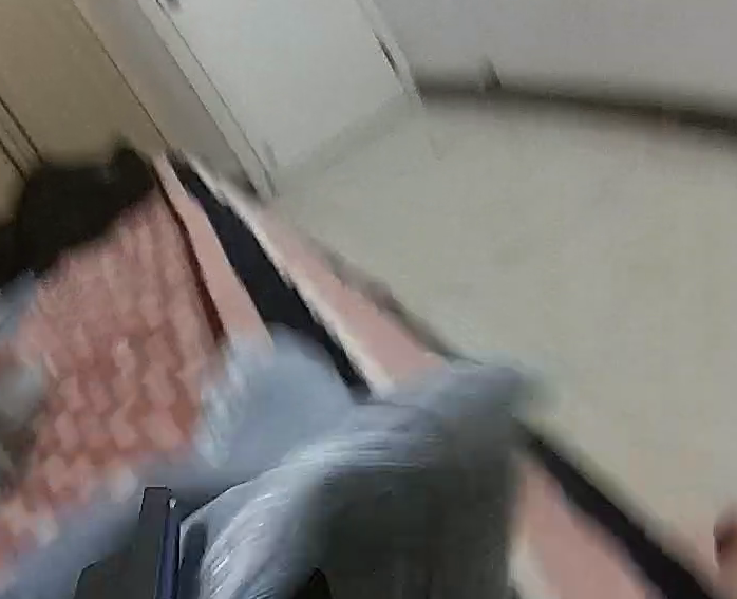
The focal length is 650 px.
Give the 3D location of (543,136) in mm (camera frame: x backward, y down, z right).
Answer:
(-1890, -483, 546)

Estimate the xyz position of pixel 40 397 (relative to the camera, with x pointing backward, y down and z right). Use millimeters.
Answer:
(-503, 84, -278)

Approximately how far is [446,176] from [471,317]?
78.6 cm

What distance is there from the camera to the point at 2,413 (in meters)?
0.44

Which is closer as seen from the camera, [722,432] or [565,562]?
[565,562]

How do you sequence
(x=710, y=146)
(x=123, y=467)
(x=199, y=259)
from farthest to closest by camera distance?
(x=710, y=146), (x=199, y=259), (x=123, y=467)

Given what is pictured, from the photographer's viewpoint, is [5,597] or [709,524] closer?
[5,597]

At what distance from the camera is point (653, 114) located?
163.1 centimetres

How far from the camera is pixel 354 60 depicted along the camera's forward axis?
9.044 feet

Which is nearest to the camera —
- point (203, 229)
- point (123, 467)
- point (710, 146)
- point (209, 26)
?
point (123, 467)

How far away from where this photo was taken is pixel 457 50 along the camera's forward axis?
2.39 m

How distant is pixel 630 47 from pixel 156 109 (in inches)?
57.89

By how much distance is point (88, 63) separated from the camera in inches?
73.01

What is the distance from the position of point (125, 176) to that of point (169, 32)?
69.02 inches

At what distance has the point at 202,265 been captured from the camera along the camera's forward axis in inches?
23.57

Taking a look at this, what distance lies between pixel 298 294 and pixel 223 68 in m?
2.37

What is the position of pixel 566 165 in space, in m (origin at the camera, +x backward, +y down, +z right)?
(-1.669, -0.353, 0.542)

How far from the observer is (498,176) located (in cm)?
180.9

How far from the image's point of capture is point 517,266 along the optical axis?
4.551 ft

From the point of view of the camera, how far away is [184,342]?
1.511 ft

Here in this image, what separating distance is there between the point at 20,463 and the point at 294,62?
2509 mm

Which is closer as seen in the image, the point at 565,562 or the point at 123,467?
the point at 565,562

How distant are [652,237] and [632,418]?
481 mm
